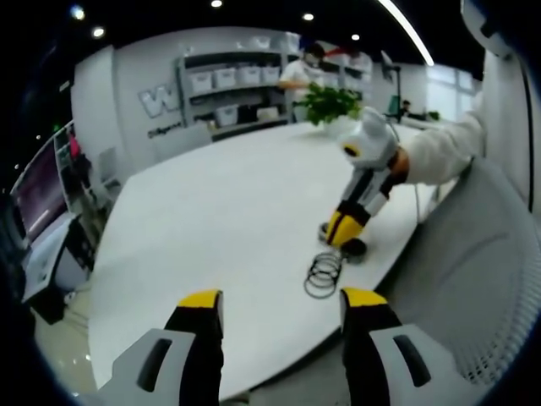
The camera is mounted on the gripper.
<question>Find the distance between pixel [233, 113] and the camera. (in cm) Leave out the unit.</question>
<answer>219</answer>
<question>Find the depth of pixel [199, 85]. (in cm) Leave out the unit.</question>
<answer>158</answer>
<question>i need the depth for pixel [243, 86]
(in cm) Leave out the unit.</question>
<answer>184</answer>
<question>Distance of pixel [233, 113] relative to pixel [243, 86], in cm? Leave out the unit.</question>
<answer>44</answer>
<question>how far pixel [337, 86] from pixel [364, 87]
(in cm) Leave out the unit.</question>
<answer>103</answer>
